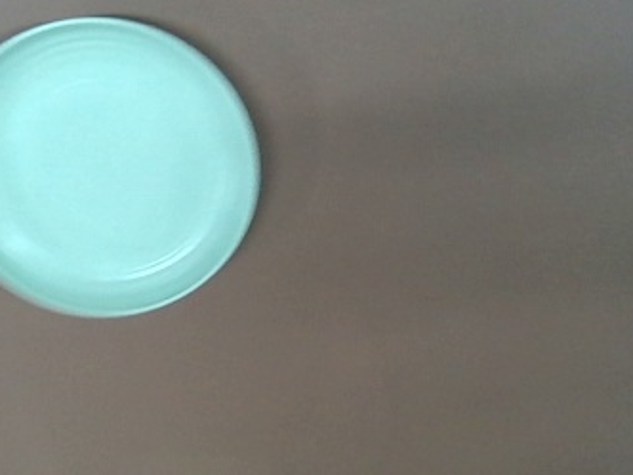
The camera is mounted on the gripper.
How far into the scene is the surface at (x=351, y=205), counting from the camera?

About 52.9 centimeters

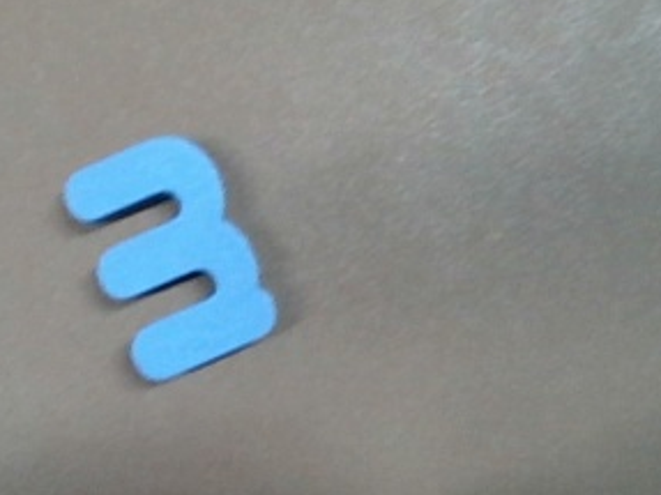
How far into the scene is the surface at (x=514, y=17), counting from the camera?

About 15.7 centimeters

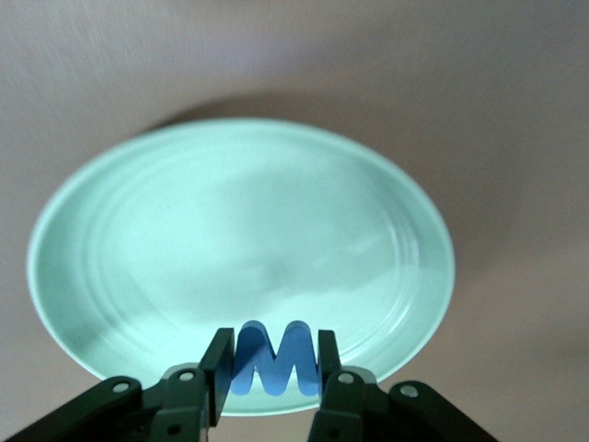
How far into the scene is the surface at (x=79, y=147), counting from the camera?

About 14.8 centimeters

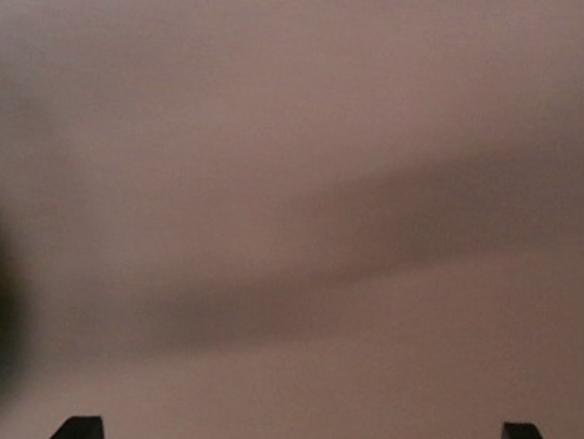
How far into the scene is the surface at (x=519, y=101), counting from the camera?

About 21.0 centimeters

